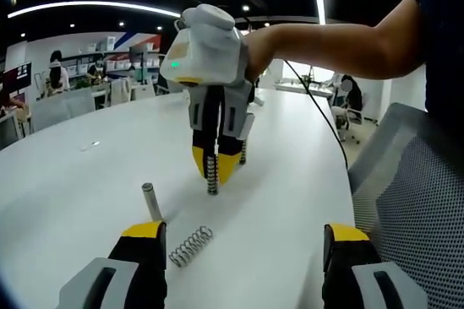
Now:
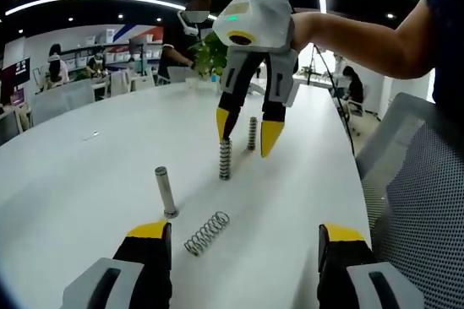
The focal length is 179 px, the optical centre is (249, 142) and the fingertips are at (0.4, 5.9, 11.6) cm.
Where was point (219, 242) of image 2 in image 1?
[203, 255]
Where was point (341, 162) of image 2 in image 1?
[335, 174]
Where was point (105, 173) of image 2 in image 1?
[101, 184]
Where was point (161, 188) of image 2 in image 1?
[149, 203]
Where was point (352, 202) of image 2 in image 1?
[343, 214]
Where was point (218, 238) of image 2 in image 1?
[202, 251]
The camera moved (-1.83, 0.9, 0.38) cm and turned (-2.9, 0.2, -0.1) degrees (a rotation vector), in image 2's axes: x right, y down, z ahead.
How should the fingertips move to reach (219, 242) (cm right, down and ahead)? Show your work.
In image 1: (203, 255)
Lens distortion: too large to triangulate
Estimated depth ≈ 14.5 cm
Right of the camera ≈ -2.8 cm
Down from the camera ≈ 9.3 cm
Offset = (right, down, depth) − fingertips = (-2.8, 9.3, 14.5) − (0.4, 5.9, 11.6) = (-3.2, 3.4, 2.9) cm
Between the fingers? no
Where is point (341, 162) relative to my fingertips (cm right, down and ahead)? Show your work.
In image 1: (335, 174)
Lens distortion: too large to triangulate
Estimated depth ≈ 29.9 cm
Right of the camera ≈ 17.2 cm
Down from the camera ≈ 3.8 cm
Offset = (right, down, depth) − fingertips = (17.2, 3.8, 29.9) − (0.4, 5.9, 11.6) = (16.8, -2.1, 18.3) cm
Between the fingers? no
